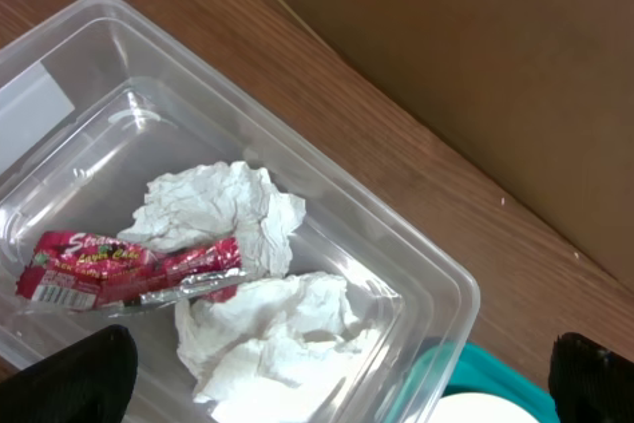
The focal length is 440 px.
How far must the arm move sideways so the gripper is aligned with the red-and-white wrapper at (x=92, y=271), in cm? No need to be exact. Digits only. Count right as positive. -17
Would the red-and-white wrapper remain out ahead of the end effector after it moves 26 cm forward? Yes or no? No.
